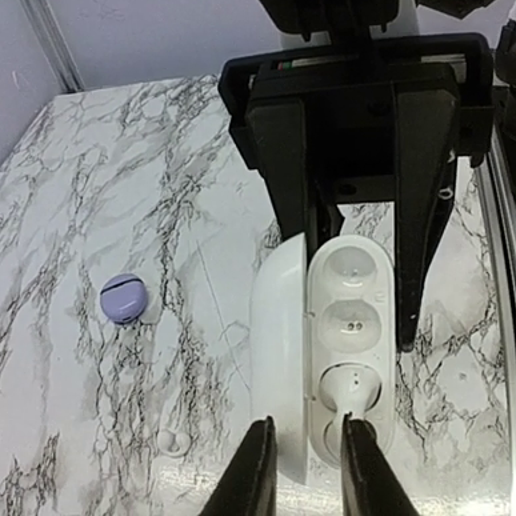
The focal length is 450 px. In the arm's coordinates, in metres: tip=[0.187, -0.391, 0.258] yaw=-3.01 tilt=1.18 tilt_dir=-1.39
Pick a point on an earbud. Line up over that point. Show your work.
Earbud: pixel (351, 386)
Where the gripper would land: (310, 442)
Gap right in the picture ≈ 0.011 m
Gap up in the picture ≈ 0.015 m
Picture right, in the arm's axes = (cos(yaw), sin(yaw)) = (cos(-3.01), sin(-3.01)) = (-0.991, -0.131)
Picture up, in the arm's axes = (-sin(yaw), cos(yaw)) = (0.131, -0.991)
Move = gap right * picture right + gap up * picture up = 0.011 * (-0.991, -0.131) + 0.015 * (0.131, -0.991) = (-0.009, -0.016) m
New position = tip + move = (0.187, -0.391) + (-0.009, -0.016) = (0.178, -0.407) m
Length of the move = sqrt((-0.009)^2 + (-0.016)^2) = 0.018 m
Lined up already (within 0.02 m)? 0.018 < 0.02, so yes
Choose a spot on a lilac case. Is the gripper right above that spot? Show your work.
Lilac case: pixel (123, 295)
Where the gripper would land: (310, 442)
Gap right in the picture ≈ -0.204 m
Gap up in the picture ≈ 0.186 m
Picture right, in the arm's axes = (cos(yaw), sin(yaw)) = (cos(-3.01), sin(-3.01)) = (-0.991, -0.131)
Picture up, in the arm's axes = (-sin(yaw), cos(yaw)) = (0.131, -0.991)
Move = gap right * picture right + gap up * picture up = -0.204 * (-0.991, -0.131) + 0.186 * (0.131, -0.991) = (0.227, -0.158) m
New position = tip + move = (0.187, -0.391) + (0.227, -0.158) = (0.414, -0.549) m
Length of the move = sqrt(0.227^2 + (-0.158)^2) = 0.277 m
Lined up (within 0.02 m)? 0.277 >= 0.02, so no
